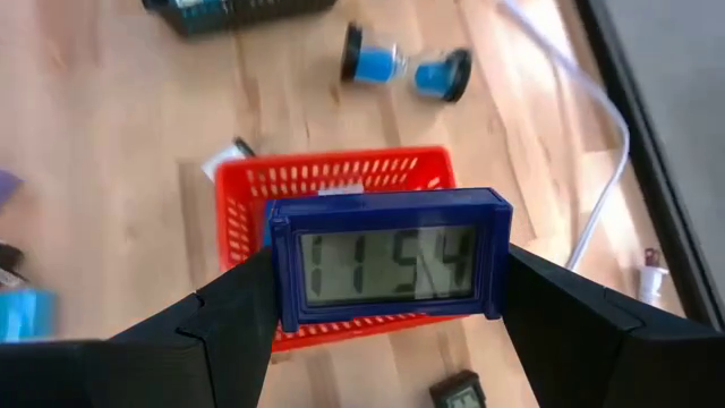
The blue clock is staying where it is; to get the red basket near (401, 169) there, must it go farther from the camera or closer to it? closer
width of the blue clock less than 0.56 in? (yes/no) No
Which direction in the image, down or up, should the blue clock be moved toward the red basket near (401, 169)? up
